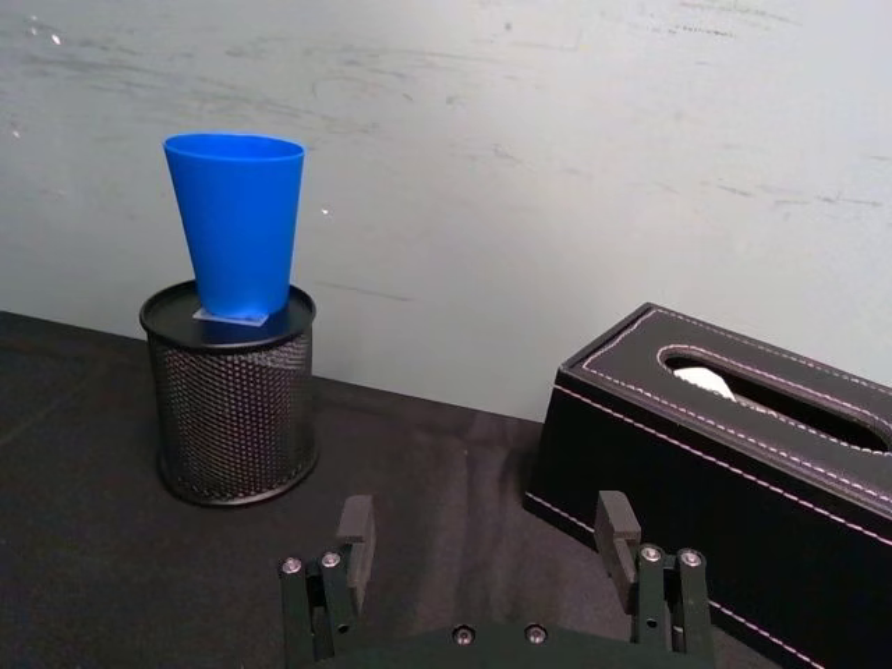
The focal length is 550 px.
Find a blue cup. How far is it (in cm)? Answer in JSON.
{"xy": [237, 181], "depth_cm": 23.6}
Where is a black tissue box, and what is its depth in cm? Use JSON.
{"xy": [770, 480], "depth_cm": 22.0}
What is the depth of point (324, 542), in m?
0.28
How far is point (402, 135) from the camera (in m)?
0.57
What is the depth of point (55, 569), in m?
0.24
